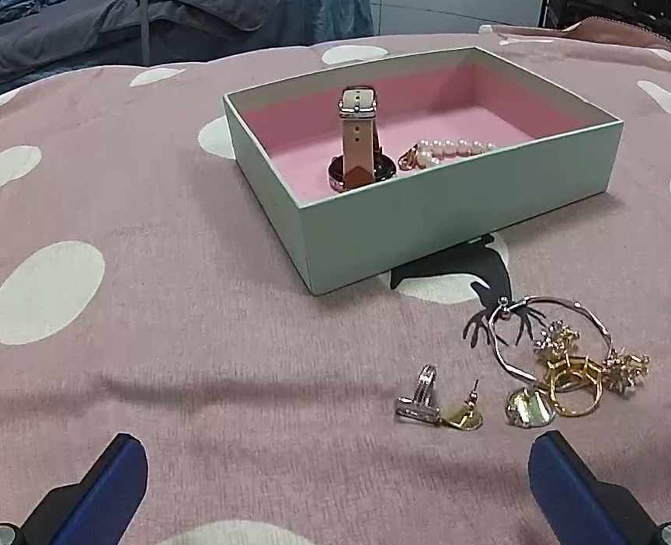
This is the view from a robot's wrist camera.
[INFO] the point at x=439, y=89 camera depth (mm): 343
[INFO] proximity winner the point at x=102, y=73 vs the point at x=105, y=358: point at x=105, y=358
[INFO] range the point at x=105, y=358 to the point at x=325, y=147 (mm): 201
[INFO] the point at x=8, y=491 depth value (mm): 125
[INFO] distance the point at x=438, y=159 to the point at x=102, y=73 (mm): 395
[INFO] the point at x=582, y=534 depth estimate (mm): 77
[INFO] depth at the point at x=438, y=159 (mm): 298
